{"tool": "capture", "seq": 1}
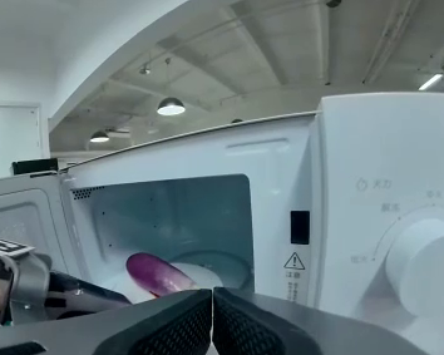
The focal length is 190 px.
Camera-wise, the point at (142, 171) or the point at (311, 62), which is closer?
The point at (142, 171)
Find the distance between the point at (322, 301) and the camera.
~0.080 m
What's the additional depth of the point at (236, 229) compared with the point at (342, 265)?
~0.322 m
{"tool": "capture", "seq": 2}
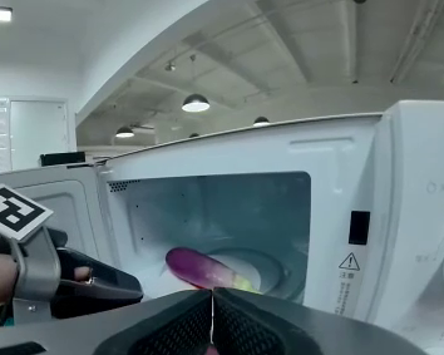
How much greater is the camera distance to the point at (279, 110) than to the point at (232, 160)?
~5.213 m
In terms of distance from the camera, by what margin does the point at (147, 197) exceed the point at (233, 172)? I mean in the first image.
~0.288 m
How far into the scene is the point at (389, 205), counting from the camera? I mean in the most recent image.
~0.079 m
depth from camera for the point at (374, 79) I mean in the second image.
~3.944 m
